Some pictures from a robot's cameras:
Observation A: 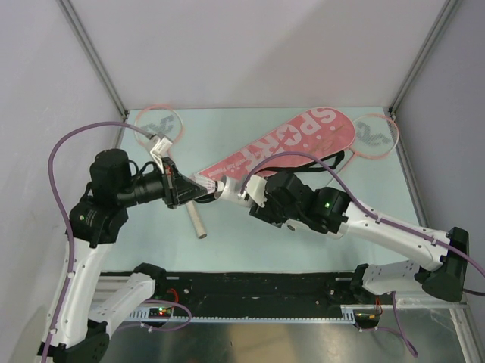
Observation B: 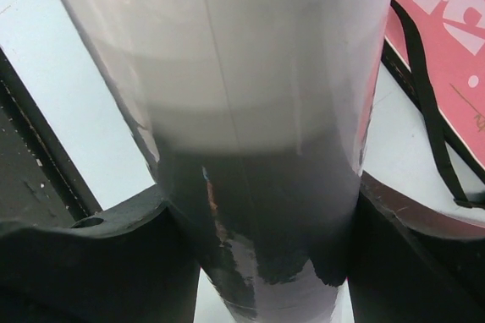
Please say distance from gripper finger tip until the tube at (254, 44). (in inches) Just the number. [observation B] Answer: 4.0
